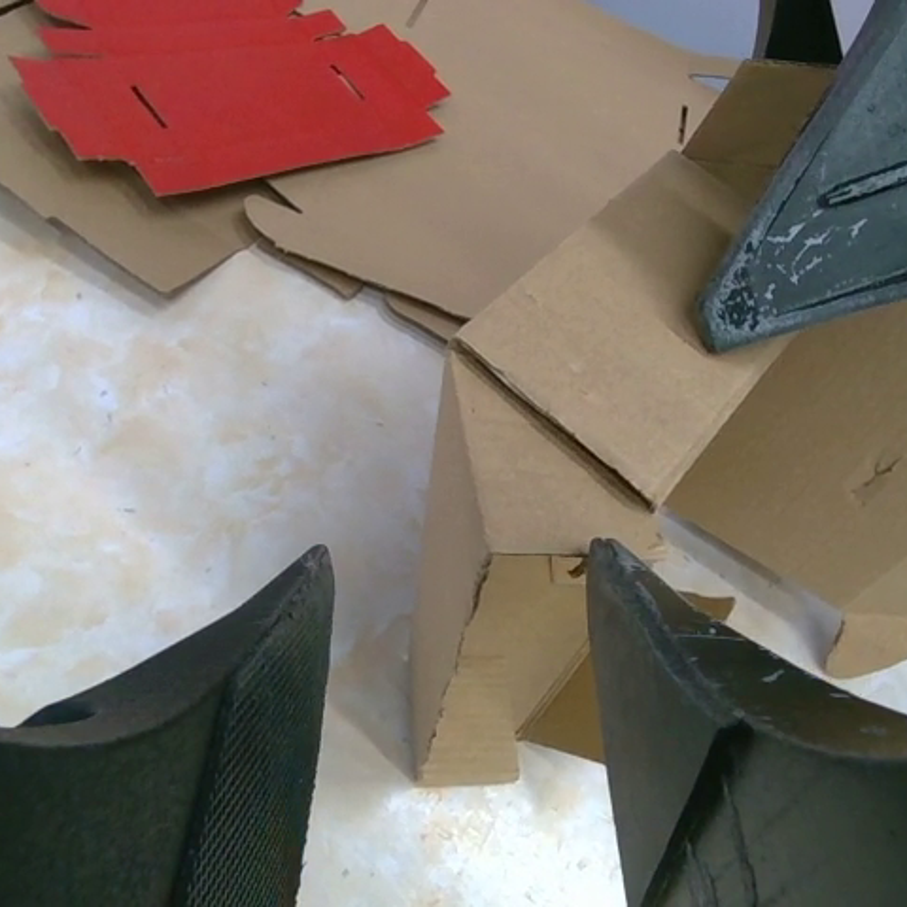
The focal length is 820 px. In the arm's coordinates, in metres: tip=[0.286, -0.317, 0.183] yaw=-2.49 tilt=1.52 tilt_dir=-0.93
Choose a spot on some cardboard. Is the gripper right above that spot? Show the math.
Cardboard: pixel (437, 218)
Spot straight below the gripper: (338, 796)
Offset right in the image: about 0.021 m
Offset up in the image: about 0.295 m
Image right, in the arm's axes = (cos(yaw), sin(yaw)) = (cos(-2.49), sin(-2.49)) = (-0.795, -0.606)
Image up, in the arm's axes = (-sin(yaw), cos(yaw)) = (0.606, -0.795)
Move = offset right * image right + offset up * image up = 0.021 * (-0.795, -0.606) + 0.295 * (0.606, -0.795) = (0.162, -0.247) m
Target = tip + move = (0.286, -0.317) + (0.162, -0.247) = (0.448, -0.564) m
Length of the move = sqrt(0.162^2 + (-0.247)^2) = 0.295 m
Lined up (within 0.02 m)? 0.295 >= 0.02, so no
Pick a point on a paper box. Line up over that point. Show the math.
Paper box: pixel (900, 448)
Spot straight below the gripper: (338, 796)
Offset right in the image: about 0.148 m
Offset up in the image: about 0.081 m
Image right, in the arm's axes = (cos(yaw), sin(yaw)) = (cos(-2.49), sin(-2.49)) = (-0.795, -0.606)
Image up, in the arm's axes = (-sin(yaw), cos(yaw)) = (0.606, -0.795)
Move = offset right * image right + offset up * image up = 0.148 * (-0.795, -0.606) + 0.081 * (0.606, -0.795) = (-0.069, -0.154) m
Target = tip + move = (0.286, -0.317) + (-0.069, -0.154) = (0.217, -0.471) m
Length of the move = sqrt((-0.069)^2 + (-0.154)^2) = 0.169 m
Lined up already (within 0.02 m)? 0.169 >= 0.02, so no
